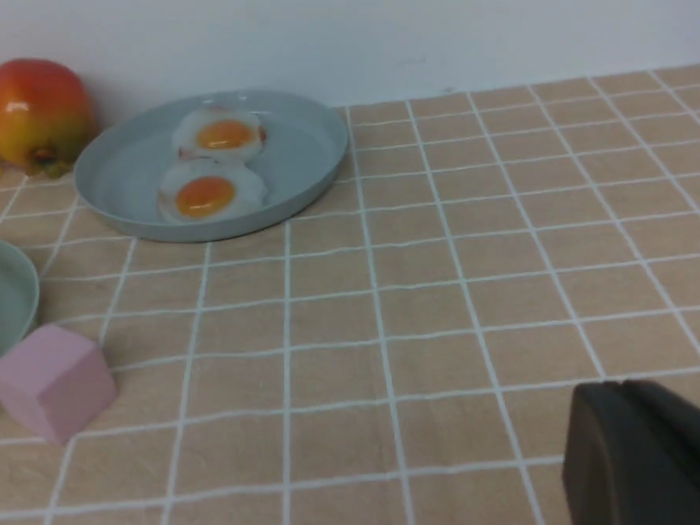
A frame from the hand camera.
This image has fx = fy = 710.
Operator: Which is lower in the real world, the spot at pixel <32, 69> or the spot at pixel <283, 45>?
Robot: The spot at pixel <283, 45> is lower.
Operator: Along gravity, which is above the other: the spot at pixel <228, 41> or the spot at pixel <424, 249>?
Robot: The spot at pixel <228, 41> is higher.
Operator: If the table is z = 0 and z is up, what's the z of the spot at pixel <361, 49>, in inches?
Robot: It's 1.6 in up.
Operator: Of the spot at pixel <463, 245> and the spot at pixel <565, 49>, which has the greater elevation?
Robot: It's the spot at pixel <565, 49>.
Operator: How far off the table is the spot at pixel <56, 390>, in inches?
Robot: It's 1.1 in up.
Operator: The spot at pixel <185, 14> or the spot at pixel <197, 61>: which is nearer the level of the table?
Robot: It's the spot at pixel <197, 61>.
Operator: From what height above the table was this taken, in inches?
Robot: The camera is at 9.7 in.
